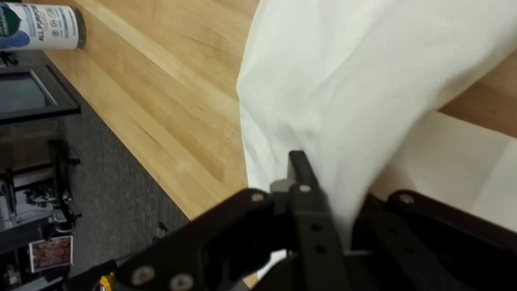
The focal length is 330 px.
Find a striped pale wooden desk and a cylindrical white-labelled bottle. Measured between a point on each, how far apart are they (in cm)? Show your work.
Striped pale wooden desk: at (177, 67), depth ≈ 40.9 cm
Cylindrical white-labelled bottle: at (45, 26), depth ≈ 52.3 cm
Gap in the image plane ≈ 24.8 cm
Depth gap = 52.3 - 40.9 = 11.4 cm
Straight-line distance = √(gap in the image plane² + depth gap²) = √(24.8² + 11.4²) = 27.3 cm
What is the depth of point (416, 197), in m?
0.118
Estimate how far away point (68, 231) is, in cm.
445.7
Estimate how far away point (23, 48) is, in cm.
52.4
